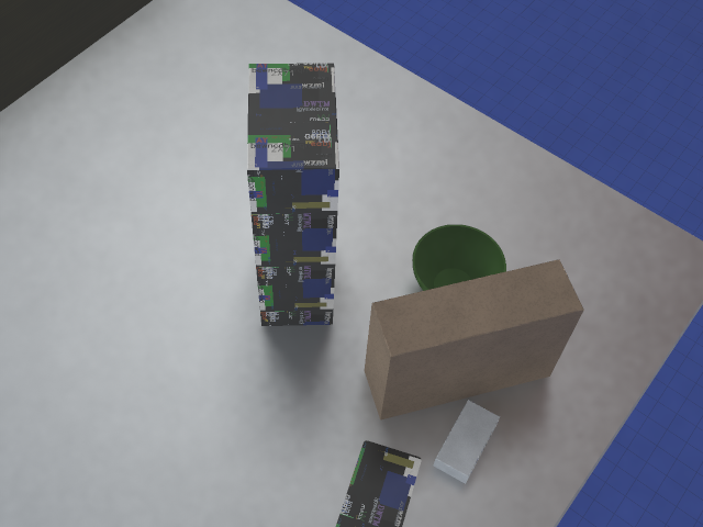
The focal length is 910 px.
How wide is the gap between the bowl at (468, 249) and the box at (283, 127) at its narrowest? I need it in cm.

7.7 centimeters.

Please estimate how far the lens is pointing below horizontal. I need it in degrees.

57°.

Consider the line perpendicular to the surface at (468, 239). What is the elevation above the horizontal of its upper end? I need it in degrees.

24°.

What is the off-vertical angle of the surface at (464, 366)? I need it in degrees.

0°.

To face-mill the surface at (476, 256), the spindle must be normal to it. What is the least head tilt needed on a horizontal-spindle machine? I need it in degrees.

35°.

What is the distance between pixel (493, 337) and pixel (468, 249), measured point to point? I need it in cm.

17.7 centimeters.

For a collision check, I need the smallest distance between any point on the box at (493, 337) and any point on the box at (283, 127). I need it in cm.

5.7 centimeters.

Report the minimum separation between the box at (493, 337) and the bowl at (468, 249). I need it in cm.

2.0 centimeters.

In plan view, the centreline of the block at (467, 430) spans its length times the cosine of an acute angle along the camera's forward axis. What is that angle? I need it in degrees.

27°.

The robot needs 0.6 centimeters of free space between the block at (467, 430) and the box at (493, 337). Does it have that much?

Yes.

